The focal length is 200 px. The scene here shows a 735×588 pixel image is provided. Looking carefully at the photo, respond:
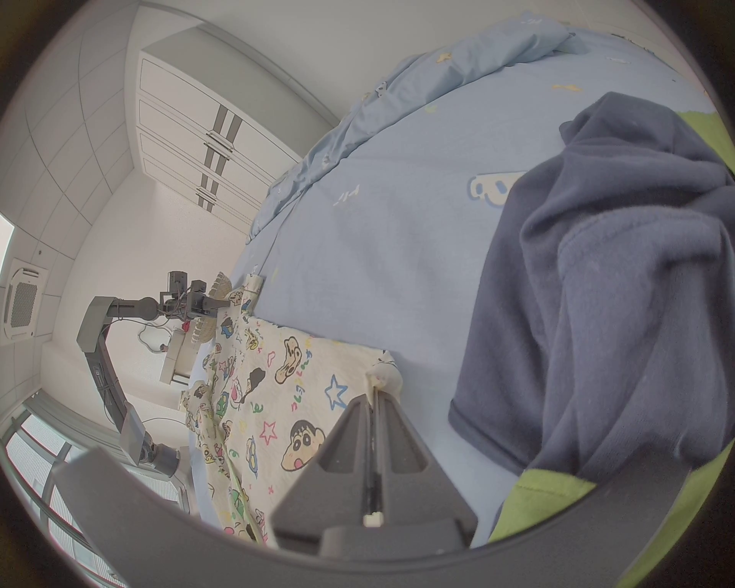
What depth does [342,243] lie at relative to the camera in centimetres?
22.1

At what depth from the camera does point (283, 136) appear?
963mm

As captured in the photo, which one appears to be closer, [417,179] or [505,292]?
[505,292]

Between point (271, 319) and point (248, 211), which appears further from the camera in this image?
point (248, 211)

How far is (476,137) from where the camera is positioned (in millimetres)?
147

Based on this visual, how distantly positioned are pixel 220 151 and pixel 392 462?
1.816 m

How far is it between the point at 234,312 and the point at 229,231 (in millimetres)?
2344

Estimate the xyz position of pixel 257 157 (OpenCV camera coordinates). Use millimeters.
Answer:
(-753, -942, 1078)

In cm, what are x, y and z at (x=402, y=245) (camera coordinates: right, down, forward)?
(2.8, -3.9, 15.3)

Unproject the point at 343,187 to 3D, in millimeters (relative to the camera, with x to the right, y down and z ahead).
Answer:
(-40, -185, 315)

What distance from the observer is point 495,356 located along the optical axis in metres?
0.067

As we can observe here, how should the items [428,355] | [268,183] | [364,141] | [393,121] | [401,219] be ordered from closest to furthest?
1. [428,355]
2. [401,219]
3. [393,121]
4. [364,141]
5. [268,183]

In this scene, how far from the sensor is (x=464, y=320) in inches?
3.80

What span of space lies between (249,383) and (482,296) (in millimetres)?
277

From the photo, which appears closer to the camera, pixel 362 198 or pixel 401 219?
pixel 401 219

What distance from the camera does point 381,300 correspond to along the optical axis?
14.3 cm

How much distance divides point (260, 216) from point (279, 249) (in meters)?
0.633

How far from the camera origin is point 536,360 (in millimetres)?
58

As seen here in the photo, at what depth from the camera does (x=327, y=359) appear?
144mm

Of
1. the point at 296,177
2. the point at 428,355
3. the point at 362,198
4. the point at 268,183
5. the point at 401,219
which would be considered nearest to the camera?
the point at 428,355

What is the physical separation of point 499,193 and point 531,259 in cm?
7.6

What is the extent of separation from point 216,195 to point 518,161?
2287mm

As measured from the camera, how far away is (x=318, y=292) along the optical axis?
0.210 m
